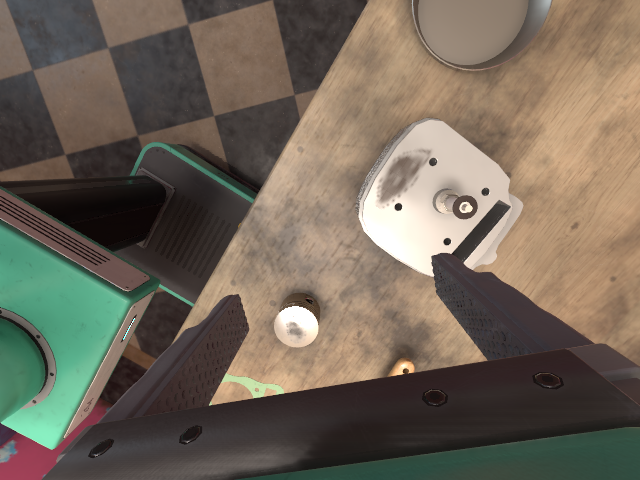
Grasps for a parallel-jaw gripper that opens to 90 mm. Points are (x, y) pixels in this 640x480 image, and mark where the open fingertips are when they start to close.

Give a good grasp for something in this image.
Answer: [[270, 309], [327, 323]]

